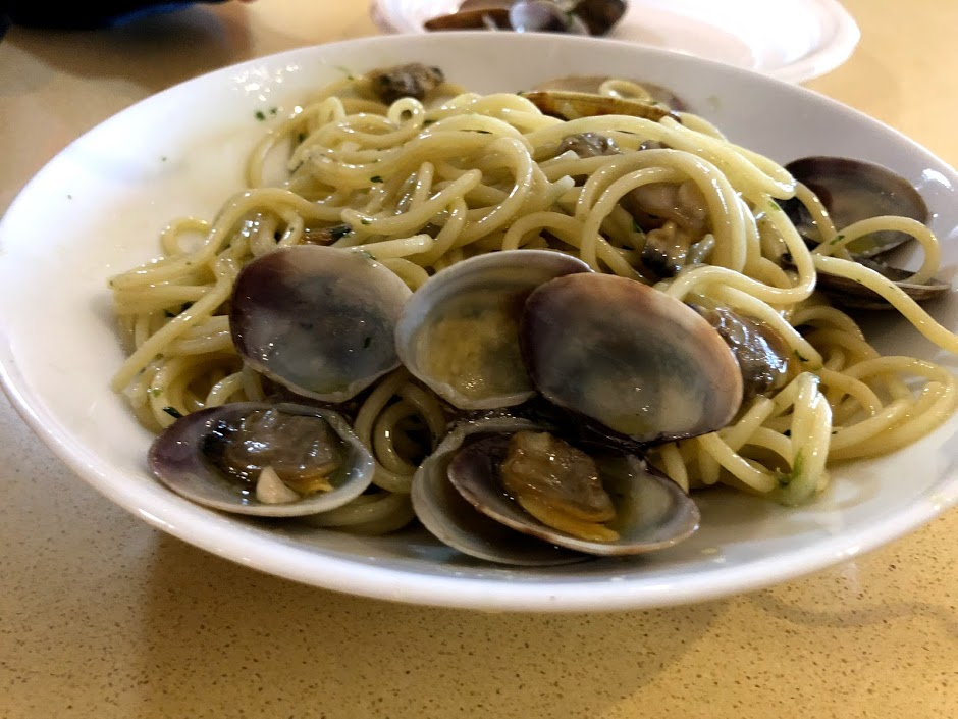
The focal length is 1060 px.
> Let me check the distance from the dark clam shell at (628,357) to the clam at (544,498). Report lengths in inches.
1.1 inches
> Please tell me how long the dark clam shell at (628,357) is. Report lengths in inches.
1.5 inches
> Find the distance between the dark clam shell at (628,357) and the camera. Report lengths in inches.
7.0 inches
